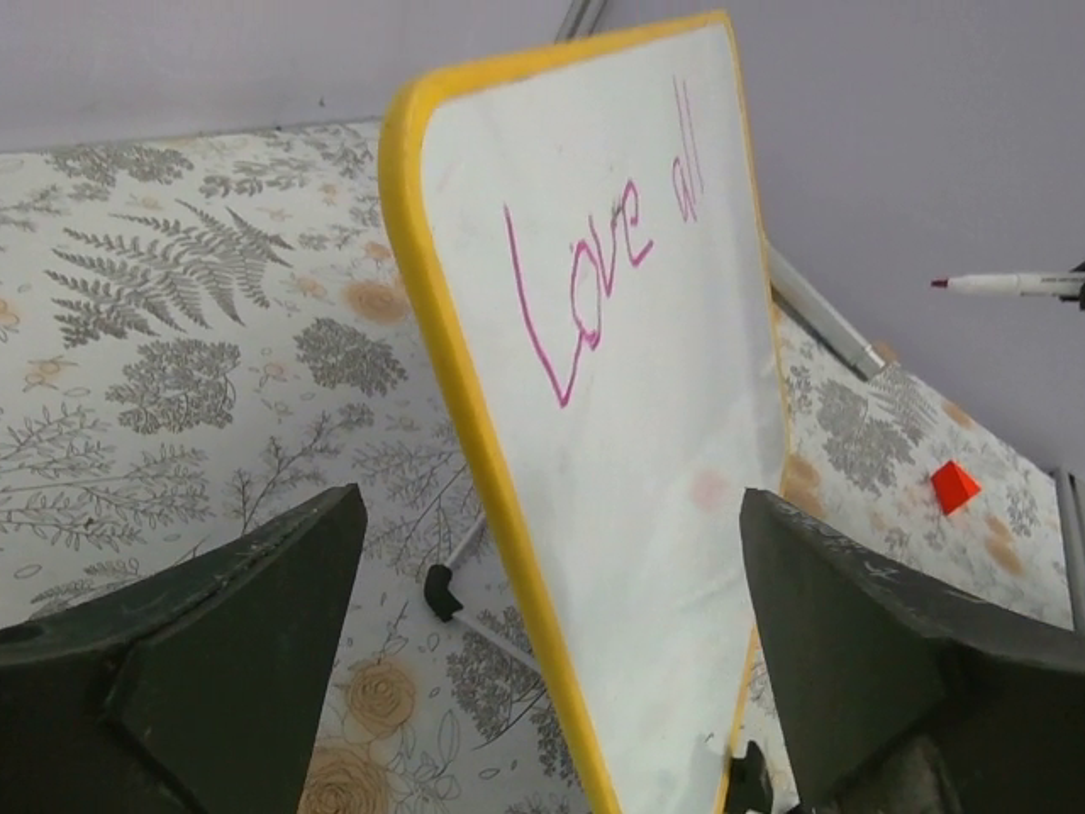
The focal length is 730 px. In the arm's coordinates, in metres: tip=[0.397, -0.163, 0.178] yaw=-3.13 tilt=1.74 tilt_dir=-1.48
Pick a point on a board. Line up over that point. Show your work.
Board: at (572, 195)
Spot straight below the gripper: (530, 532)
Gap right in the picture ≈ -0.009 m (measured in the arm's xy plane; from this camera angle, the point appears right of the landing spot)
Gap up in the picture ≈ 0.076 m
Picture right, in the arm's axes = (cos(yaw), sin(yaw)) = (cos(-3.13), sin(-3.13)) = (-1.000, -0.012)
Picture up, in the arm's axes = (-sin(yaw), cos(yaw)) = (0.012, -1.000)
Move = gap right * picture right + gap up * picture up = -0.009 * (-1.000, -0.012) + 0.076 * (0.012, -1.000) = (0.010, -0.076) m
New position = tip + move = (0.397, -0.163) + (0.010, -0.076) = (0.407, -0.239) m
Distance to move = sqrt(0.010^2 + (-0.076)^2) = 0.077 m
Lined up before moving (within 0.02 m)? 0.077 >= 0.02, so no
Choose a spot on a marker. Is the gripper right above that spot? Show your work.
Marker: at (1060, 284)
Spot straight below the gripper: (530, 532)
Gap right in the picture ≈ 0.220 m
Gap up in the picture ≈ 0.176 m
Picture right, in the arm's axes = (cos(yaw), sin(yaw)) = (cos(-3.13), sin(-3.13)) = (-1.000, -0.012)
Picture up, in the arm's axes = (-sin(yaw), cos(yaw)) = (0.012, -1.000)
Move = gap right * picture right + gap up * picture up = 0.220 * (-1.000, -0.012) + 0.176 * (0.012, -1.000) = (-0.218, -0.179) m
New position = tip + move = (0.397, -0.163) + (-0.218, -0.179) = (0.179, -0.342) m
Distance to move = sqrt((-0.218)^2 + (-0.179)^2) = 0.282 m
Lined up (within 0.02 m)? 0.282 >= 0.02, so no
